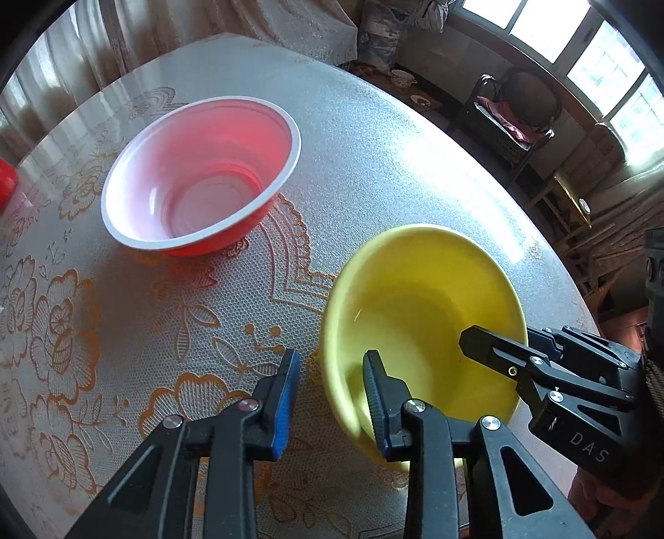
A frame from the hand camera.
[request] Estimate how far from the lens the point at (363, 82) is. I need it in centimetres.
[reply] 23cm
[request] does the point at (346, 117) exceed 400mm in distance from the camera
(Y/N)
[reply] N
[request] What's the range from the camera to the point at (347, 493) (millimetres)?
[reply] 111mm
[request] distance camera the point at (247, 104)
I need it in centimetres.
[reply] 12cm
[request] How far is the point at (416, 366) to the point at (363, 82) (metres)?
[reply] 0.31m
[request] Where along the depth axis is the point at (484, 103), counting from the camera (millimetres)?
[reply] 1038mm
